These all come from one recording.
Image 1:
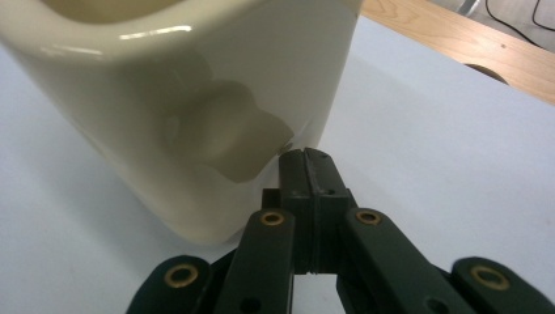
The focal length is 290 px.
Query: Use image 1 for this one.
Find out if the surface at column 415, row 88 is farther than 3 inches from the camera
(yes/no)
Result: Yes.
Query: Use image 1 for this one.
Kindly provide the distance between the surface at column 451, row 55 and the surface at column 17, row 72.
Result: Estimated: 12.4 inches.
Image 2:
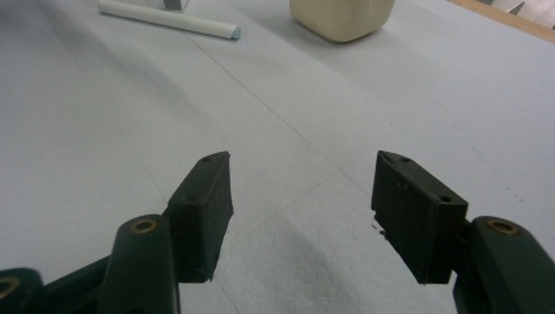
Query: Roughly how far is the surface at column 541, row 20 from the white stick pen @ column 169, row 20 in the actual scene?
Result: Just about 95.4 inches.
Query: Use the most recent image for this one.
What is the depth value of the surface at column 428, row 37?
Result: Roughly 11.3 inches from the viewpoint.
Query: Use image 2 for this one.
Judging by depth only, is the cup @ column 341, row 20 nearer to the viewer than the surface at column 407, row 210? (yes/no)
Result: No.
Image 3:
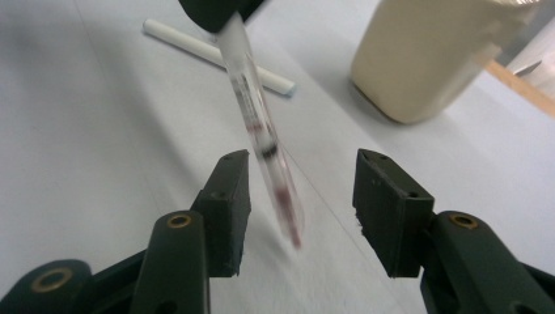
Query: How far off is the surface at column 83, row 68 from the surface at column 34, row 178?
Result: I get 3.9 inches.
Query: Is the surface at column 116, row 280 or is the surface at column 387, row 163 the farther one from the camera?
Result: The surface at column 387, row 163 sits farther back.
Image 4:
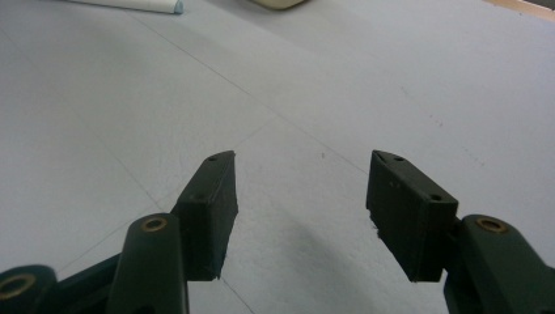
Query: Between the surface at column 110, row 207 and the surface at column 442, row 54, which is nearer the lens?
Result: The surface at column 110, row 207, I think.
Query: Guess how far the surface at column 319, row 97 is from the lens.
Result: Depth: 8.0 inches.
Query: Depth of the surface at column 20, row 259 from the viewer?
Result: 4.9 inches or so.
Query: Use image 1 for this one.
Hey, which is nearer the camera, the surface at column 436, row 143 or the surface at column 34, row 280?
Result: Going with the surface at column 34, row 280.
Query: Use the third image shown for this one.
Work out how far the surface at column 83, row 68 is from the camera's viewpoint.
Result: Approximately 8.4 inches.
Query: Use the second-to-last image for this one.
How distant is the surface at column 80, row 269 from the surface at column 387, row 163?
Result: They're about 3.4 inches apart.
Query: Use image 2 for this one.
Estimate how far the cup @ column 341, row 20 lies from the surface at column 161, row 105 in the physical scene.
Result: The distance is about 6.4 inches.
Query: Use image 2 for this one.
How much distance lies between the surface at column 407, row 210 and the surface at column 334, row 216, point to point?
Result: Straight line: 3.0 inches.
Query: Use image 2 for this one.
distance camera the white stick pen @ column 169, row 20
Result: I'd estimate 10.5 inches.
